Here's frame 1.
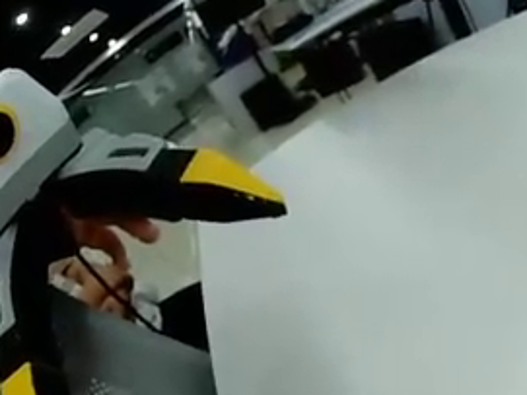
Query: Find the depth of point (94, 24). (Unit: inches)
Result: About 173.7 inches from the camera.
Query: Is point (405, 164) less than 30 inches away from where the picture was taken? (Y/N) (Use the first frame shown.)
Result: Y
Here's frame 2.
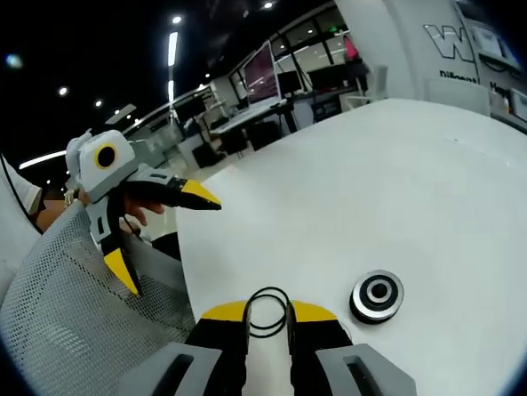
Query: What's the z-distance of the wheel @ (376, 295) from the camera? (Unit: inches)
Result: Depth: 4.1 inches.
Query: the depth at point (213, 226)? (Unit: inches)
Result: Close to 11.8 inches.
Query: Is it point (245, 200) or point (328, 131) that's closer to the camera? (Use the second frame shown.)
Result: I'd say point (245, 200).
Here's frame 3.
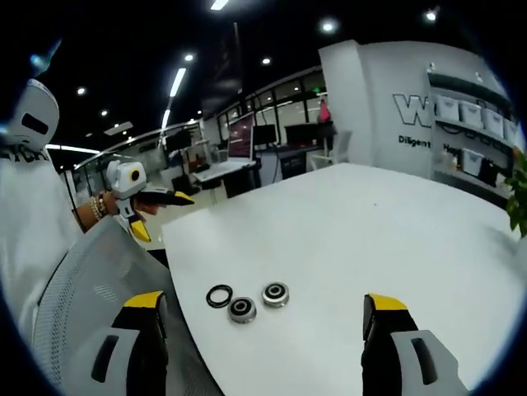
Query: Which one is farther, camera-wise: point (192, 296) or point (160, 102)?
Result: That's point (160, 102).
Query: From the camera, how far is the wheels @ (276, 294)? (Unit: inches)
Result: That's 9.3 inches.
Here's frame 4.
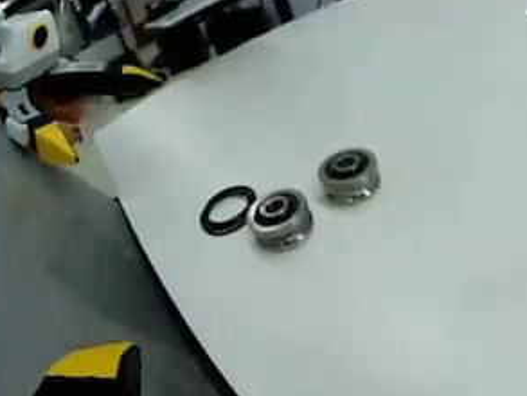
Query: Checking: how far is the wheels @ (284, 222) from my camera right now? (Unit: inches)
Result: The depth is 9.1 inches.
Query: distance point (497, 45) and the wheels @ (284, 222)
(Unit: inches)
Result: Estimated: 13.5 inches.
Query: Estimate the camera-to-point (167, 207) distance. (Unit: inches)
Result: Looks like 13.1 inches.
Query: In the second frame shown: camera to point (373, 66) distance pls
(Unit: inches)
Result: About 60.9 inches.
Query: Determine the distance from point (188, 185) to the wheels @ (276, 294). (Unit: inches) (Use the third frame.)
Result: Just about 149.8 inches.
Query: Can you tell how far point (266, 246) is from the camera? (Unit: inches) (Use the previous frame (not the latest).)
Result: Close to 15.1 inches.
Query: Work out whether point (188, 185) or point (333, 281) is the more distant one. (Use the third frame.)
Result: Point (188, 185) is more distant.
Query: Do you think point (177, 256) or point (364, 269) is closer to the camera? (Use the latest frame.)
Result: Looks like point (364, 269).
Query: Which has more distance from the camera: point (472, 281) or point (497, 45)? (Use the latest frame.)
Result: Point (497, 45), it's more distant.
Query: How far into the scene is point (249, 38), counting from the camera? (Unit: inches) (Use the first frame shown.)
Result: It's roughly 145.1 inches from the lens.
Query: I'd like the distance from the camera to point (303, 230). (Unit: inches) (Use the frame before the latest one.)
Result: 16.5 inches from the camera.
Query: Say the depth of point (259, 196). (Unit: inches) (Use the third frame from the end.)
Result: Roughly 12.7 inches from the viewpoint.
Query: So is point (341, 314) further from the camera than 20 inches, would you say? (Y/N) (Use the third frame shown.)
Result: N
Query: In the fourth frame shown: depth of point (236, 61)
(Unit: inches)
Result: Point (236, 61) sits about 24.1 inches away.
